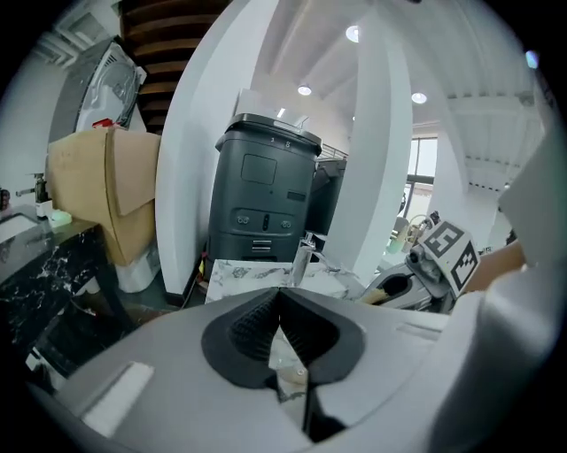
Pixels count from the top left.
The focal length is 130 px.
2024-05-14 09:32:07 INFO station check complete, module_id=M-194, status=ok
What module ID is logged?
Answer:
The logged module ID is M-194.
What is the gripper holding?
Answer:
The gripper doesn't appear to be holding anything clearly identifiable.
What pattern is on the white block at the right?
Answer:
It has black-and-white square markers on its faces.
the depth at the spot at (303, 256) in cm?
Answer:
33.3 cm
The spot at pixel (213, 260) is how far from the camera in cm?
Answer:
68.8 cm
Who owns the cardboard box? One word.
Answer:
Unknown
